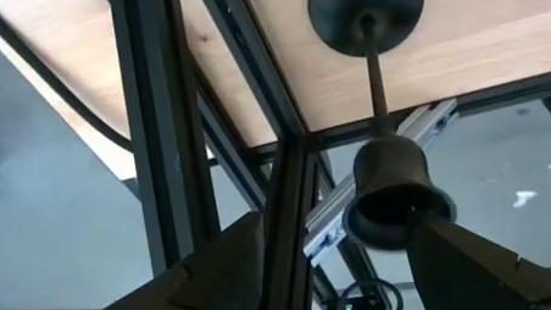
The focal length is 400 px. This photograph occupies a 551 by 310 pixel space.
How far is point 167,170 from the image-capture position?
160 mm

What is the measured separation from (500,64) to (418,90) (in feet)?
0.179

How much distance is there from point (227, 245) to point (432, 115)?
23.9cm

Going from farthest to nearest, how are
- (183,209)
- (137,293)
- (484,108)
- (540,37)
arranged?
(484,108), (540,37), (183,209), (137,293)

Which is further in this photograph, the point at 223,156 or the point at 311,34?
the point at 223,156

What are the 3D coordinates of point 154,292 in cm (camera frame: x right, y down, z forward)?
(-2.0, 2.2, 6.5)

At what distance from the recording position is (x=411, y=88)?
27.7 centimetres

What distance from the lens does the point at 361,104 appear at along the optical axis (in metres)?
0.292

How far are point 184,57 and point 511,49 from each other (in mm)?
207

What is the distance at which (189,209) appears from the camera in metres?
0.155

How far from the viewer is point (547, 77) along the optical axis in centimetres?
25.3

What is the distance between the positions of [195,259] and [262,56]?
203 mm

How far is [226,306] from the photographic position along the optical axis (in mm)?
71

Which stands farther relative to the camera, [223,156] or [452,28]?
[223,156]

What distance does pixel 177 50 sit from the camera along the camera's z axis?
0.168 metres

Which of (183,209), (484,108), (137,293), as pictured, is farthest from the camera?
(484,108)

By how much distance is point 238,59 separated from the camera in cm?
26.5

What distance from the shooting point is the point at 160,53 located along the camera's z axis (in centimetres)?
16.2

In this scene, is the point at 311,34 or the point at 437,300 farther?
the point at 311,34

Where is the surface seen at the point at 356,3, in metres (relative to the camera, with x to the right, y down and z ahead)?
(0.049, -0.091, 0.234)

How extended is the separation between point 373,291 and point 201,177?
0.324m

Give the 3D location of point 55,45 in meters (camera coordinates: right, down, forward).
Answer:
(-0.168, -0.084, 0.308)

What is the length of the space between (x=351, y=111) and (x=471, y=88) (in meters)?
0.085
